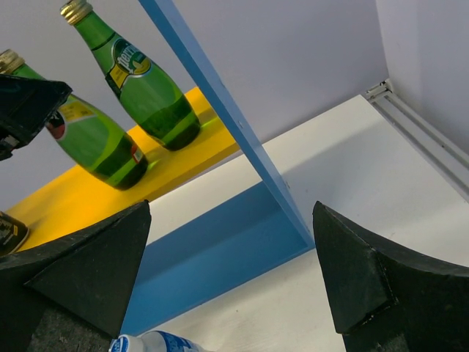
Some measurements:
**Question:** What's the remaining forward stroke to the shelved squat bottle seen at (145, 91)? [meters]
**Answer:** 0.191

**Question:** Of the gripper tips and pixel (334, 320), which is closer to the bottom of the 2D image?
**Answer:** pixel (334, 320)

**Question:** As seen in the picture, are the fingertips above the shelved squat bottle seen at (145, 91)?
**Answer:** nope

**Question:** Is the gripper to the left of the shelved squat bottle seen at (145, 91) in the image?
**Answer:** nope

